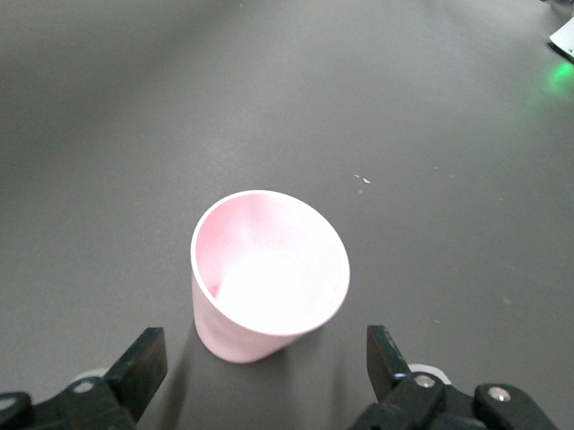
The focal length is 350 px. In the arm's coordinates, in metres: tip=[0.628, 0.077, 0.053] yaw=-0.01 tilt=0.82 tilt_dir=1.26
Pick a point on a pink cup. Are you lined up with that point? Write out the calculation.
Pink cup: pixel (270, 262)
Where the gripper would land if lowered vertically: (268, 350)
Offset right in the picture ≈ 0.004 m
Offset up in the picture ≈ 0.060 m
Picture right, in the arm's axes = (cos(yaw), sin(yaw)) = (cos(-0.01), sin(-0.01)) = (1.000, -0.010)
Picture up, in the arm's axes = (-sin(yaw), cos(yaw)) = (0.010, 1.000)
Move = offset right * picture right + offset up * picture up = 0.004 * (1.000, -0.010) + 0.060 * (0.010, 1.000) = (0.005, 0.060) m
Target = tip + move = (0.628, 0.077) + (0.005, 0.060) = (0.633, 0.137) m
Length of the move = sqrt(0.005^2 + 0.060^2) = 0.060 m
Lined up (within 0.02 m)? 0.060 >= 0.02, so no
